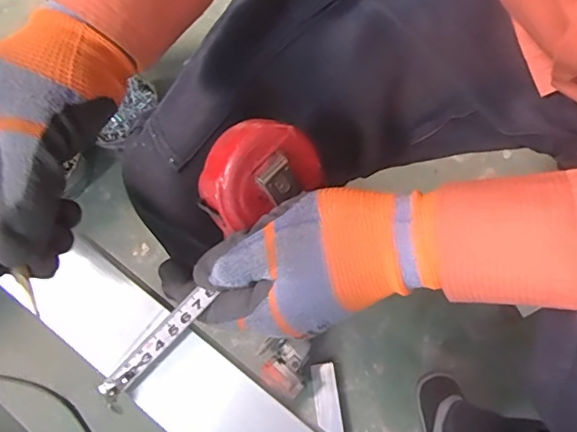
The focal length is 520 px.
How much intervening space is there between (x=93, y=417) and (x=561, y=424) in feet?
2.78

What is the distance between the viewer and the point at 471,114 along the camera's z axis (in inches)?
15.65

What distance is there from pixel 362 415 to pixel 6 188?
79.8 centimetres

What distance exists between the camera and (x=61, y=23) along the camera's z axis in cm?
24.6

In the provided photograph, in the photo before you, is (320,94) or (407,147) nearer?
(320,94)

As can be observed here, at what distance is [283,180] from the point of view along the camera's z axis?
0.28 metres

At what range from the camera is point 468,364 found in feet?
2.95

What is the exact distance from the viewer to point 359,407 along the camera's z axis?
35.19 inches

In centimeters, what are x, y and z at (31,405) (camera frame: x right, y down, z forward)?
(-47.0, 34.8, 95.5)

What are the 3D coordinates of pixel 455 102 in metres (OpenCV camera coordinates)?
(0.125, -0.085, 0.390)

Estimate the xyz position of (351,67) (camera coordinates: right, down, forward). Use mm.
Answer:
(43, -101, 355)

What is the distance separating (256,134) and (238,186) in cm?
2.9

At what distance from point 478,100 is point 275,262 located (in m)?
0.21

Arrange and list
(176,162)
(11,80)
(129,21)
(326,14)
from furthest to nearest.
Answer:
(176,162), (326,14), (129,21), (11,80)

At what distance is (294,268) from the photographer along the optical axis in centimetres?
25.4

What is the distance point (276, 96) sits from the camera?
0.37 metres

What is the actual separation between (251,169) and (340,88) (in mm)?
129

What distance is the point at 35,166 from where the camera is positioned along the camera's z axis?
8.70 inches

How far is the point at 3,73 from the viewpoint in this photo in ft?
0.74

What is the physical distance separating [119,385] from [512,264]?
210mm

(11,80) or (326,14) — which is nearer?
(11,80)

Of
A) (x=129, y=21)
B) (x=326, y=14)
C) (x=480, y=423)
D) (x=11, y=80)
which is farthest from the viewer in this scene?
(x=480, y=423)

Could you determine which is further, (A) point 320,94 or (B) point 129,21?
(A) point 320,94
